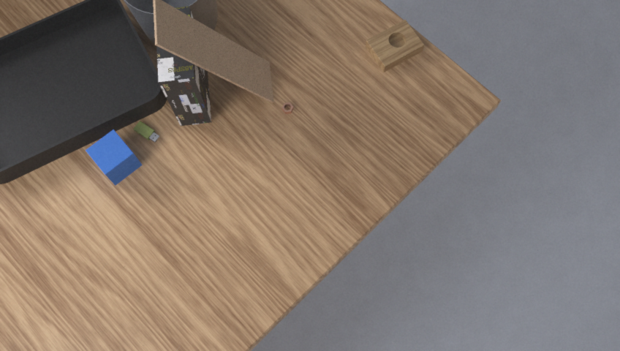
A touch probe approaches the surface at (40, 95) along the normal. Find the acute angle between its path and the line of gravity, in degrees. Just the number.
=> 0
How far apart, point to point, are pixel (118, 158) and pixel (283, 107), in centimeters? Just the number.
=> 27
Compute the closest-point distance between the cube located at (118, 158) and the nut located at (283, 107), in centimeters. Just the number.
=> 24
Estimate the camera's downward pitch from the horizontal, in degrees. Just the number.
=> 70
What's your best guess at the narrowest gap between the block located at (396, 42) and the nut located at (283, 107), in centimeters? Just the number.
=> 16
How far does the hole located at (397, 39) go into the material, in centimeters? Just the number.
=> 1
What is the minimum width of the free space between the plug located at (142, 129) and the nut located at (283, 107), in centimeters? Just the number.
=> 20
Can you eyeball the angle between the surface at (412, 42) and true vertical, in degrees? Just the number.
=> 90
